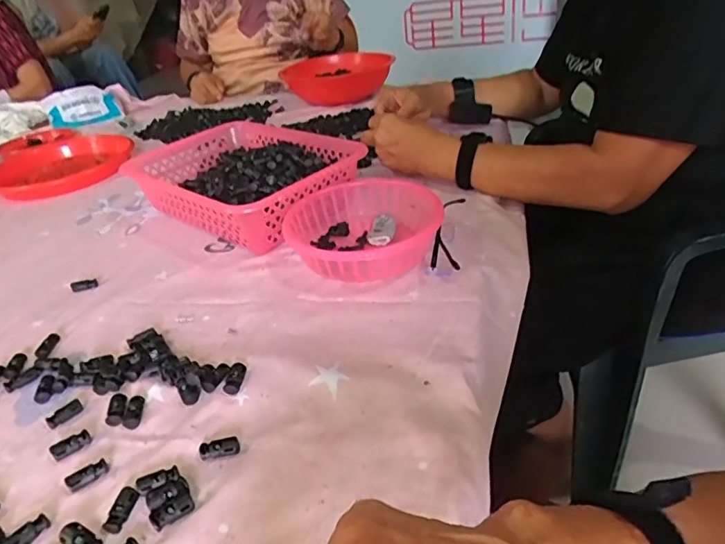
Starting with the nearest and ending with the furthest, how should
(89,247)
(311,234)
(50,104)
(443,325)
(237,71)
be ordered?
(443,325) < (311,234) < (89,247) < (50,104) < (237,71)

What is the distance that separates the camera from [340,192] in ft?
2.121

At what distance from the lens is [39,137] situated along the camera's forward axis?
3.636 feet

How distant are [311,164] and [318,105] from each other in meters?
0.443

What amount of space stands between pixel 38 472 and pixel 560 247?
0.546 meters

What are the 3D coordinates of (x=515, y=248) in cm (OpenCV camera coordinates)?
(17.1, -2.7, 59.6)

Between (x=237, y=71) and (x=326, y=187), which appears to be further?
(x=237, y=71)

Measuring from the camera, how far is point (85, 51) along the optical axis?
208.9 cm

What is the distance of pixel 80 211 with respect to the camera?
2.576ft

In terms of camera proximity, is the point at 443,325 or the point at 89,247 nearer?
the point at 443,325

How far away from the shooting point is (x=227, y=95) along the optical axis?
1.249 m

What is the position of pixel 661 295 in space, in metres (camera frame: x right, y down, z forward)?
(0.324, 0.025, 0.578)

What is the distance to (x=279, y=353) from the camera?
0.461 m

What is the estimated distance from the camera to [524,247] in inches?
23.87

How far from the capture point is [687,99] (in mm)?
575

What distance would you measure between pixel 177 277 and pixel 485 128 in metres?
0.554

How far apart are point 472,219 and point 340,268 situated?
0.190 metres

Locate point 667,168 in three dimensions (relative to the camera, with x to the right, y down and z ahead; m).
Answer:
(0.330, -0.113, 0.579)

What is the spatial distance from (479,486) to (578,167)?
39.2 centimetres

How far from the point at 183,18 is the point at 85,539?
1.295 meters

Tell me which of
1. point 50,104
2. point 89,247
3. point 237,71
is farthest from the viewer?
point 237,71

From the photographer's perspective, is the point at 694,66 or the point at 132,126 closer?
the point at 694,66

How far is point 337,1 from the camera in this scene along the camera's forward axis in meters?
1.281
